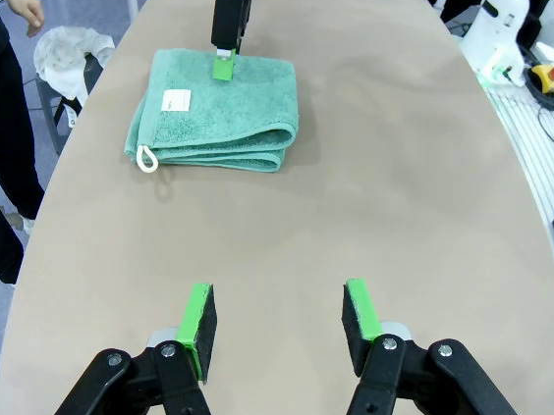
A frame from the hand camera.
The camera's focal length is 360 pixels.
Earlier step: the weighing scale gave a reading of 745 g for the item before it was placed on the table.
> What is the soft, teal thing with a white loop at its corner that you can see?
It is a folded towel.
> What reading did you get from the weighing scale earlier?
745 g
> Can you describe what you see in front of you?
A folded teal towel lies on a beige table with a green-tipped gripper touching it from the far side, while two more green-tipped gripper fingers are at the near edge.
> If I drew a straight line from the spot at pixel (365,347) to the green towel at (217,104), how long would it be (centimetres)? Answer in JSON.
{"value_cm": 34.1}
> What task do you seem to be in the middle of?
Folding a towel
